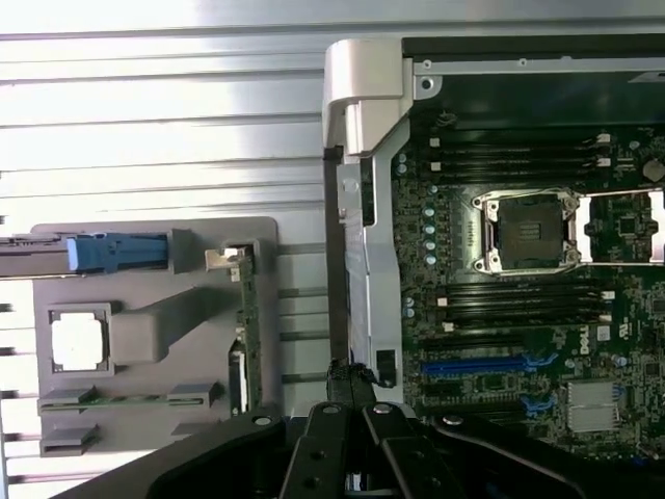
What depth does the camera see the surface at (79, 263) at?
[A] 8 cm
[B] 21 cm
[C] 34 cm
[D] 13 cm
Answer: B
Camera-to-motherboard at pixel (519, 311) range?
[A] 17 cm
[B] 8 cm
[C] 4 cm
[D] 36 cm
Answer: D
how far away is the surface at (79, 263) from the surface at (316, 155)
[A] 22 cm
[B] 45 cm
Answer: A
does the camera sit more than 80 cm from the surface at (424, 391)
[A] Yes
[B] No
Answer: B
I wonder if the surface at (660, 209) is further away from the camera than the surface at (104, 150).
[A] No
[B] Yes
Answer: A
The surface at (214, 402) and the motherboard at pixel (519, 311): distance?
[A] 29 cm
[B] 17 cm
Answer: A
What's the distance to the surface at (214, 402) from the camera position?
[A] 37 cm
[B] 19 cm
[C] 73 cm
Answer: A
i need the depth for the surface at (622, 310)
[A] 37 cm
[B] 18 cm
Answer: A
